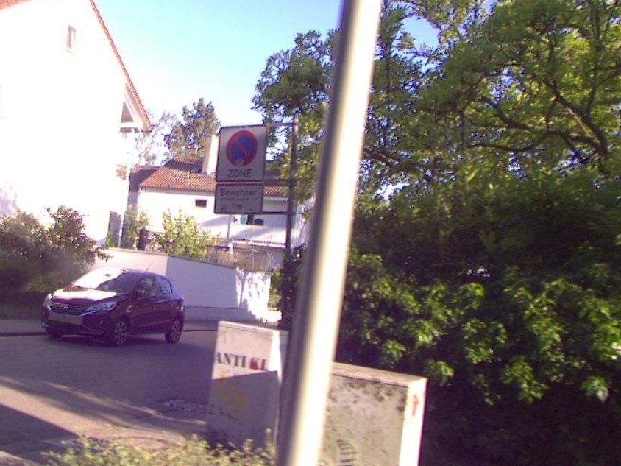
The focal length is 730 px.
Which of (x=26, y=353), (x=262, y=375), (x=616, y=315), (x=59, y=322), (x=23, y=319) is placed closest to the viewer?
(x=262, y=375)

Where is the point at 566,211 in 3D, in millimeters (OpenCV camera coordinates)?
(2348, -179, 7544)

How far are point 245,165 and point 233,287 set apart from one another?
19.4 m

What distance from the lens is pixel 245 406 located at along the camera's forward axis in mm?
4562

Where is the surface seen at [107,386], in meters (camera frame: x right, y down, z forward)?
(-2.66, 1.94, 9.20)

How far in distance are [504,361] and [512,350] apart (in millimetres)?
112

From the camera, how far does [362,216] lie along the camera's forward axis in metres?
2.59

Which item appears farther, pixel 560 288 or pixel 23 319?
pixel 23 319

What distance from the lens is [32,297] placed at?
16633 millimetres

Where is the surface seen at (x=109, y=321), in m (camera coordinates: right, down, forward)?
(-3.77, 1.60, 13.23)

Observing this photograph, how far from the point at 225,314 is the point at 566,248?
2004cm

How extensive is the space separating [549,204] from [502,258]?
39.8 inches

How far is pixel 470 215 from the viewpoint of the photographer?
7.26 m

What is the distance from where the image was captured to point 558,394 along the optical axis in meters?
6.57

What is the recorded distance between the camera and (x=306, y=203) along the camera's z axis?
9.03 meters

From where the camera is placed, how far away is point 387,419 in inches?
152

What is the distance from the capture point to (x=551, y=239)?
7551mm

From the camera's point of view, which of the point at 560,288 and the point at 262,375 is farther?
the point at 560,288

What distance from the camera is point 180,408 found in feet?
28.2

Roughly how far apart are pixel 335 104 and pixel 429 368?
4469 mm

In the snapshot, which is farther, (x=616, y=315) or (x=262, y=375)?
(x=616, y=315)

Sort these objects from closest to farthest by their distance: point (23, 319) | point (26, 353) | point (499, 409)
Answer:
point (499, 409) < point (26, 353) < point (23, 319)

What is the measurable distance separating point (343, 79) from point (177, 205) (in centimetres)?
4365
